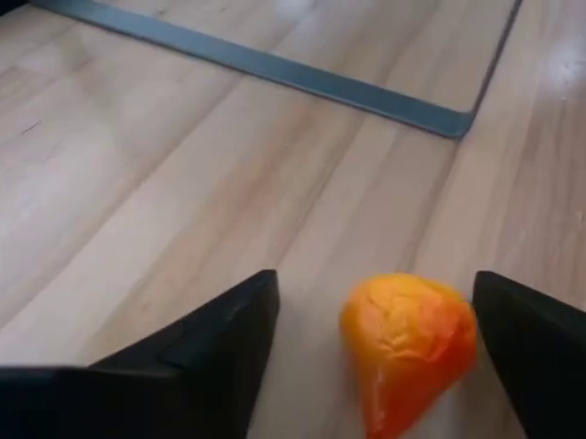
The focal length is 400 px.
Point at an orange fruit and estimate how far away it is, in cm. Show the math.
Location: (408, 317)
Edges: (395, 275), (428, 406)
Size in pixels = √((428 - 395)² + (406 - 275)²) = 135 px
Actual size ≈ 3.0 cm
Depth = focal length × actual size / size in pixels = 400 × 3.0 / 135 = 8.9 cm
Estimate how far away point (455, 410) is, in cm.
9.0
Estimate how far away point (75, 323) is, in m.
0.090
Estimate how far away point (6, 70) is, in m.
0.142
